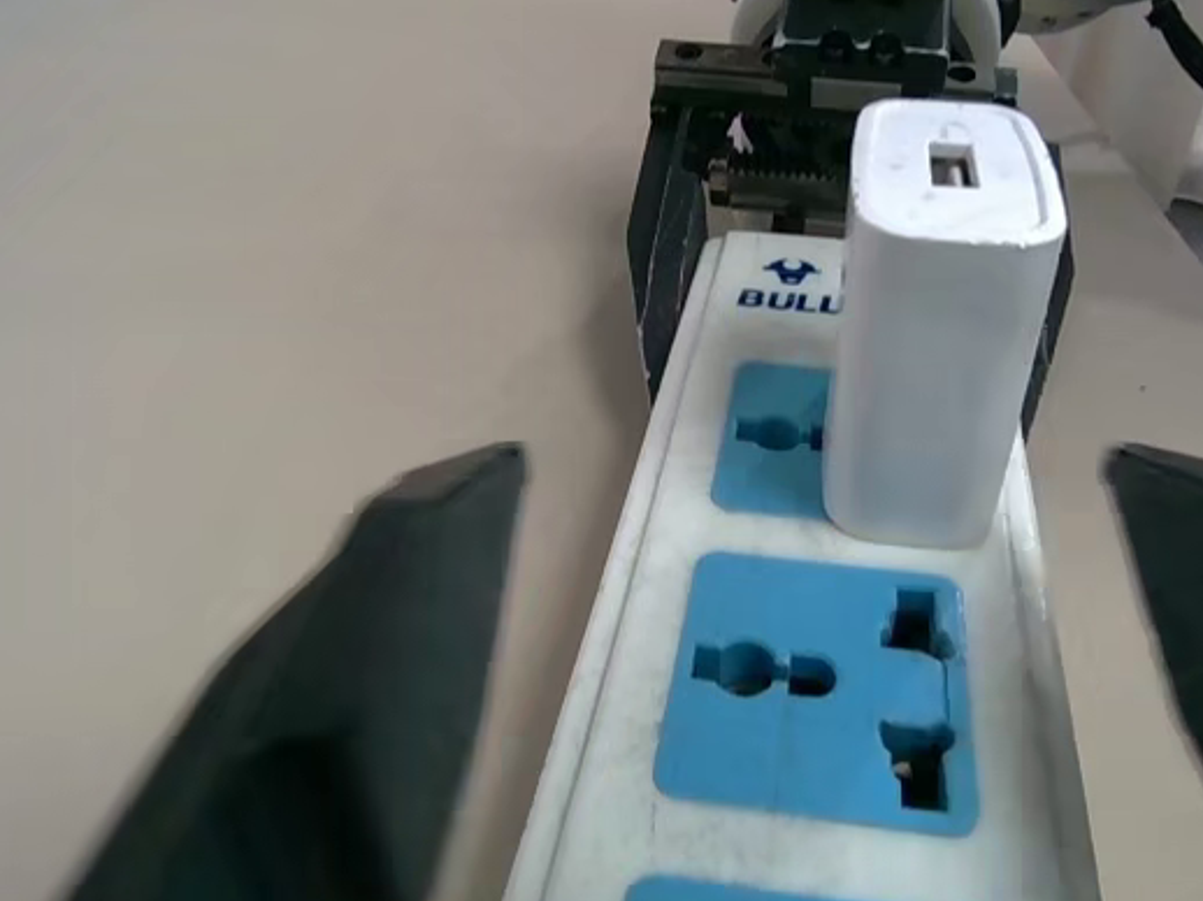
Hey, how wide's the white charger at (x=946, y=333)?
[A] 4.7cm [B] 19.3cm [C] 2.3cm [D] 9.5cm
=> [C]
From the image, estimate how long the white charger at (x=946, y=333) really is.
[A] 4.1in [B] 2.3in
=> [B]
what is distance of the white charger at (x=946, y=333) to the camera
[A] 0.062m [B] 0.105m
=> [B]
